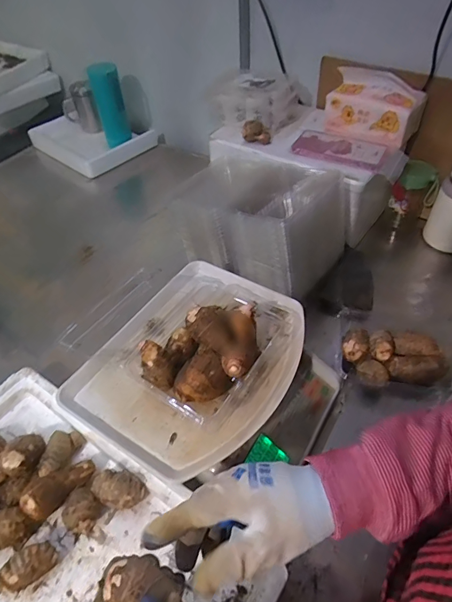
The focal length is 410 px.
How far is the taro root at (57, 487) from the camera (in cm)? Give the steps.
Opposite edges: (29, 517), (90, 460)
True span ≈ 10.1 cm
Span in pixels = sqrt((90 - 29)^2 + (517 - 460)^2) = 83 px
Depth = focal length * true span / span in pixels = 410 * 10.1 / 83 = 49.9 cm
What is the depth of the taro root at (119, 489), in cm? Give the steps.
Opposite edges: (90, 489), (148, 489)
True span ≈ 7.0 cm
Span in pixels = 148 - 90 = 58 px
Depth = focal length * true span / span in pixels = 410 * 7.0 / 58 = 49.5 cm
